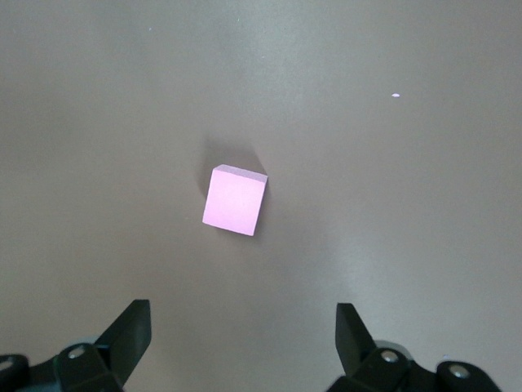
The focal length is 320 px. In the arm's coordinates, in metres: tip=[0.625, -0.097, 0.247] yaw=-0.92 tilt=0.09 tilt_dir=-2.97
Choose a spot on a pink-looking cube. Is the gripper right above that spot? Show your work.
Pink-looking cube: at (236, 189)
Where the gripper would land: (263, 215)
Error right in the picture ≈ -0.026 m
Error up in the picture ≈ 0.042 m
Picture right, in the arm's axes = (cos(yaw), sin(yaw)) = (cos(-0.92), sin(-0.92)) = (0.606, -0.796)
Picture up, in the arm's axes = (-sin(yaw), cos(yaw)) = (0.796, 0.606)
Move = error right · picture right + error up · picture up = -0.026 · (0.606, -0.796) + 0.042 · (0.796, 0.606) = (0.018, 0.046) m
New position = tip + move = (0.625, -0.097) + (0.018, 0.046) = (0.643, -0.051) m
Length of the move = √(0.018² + 0.046²) = 0.049 m
Lined up (within 0.02 m)? 0.049 ≥ 0.02, so no
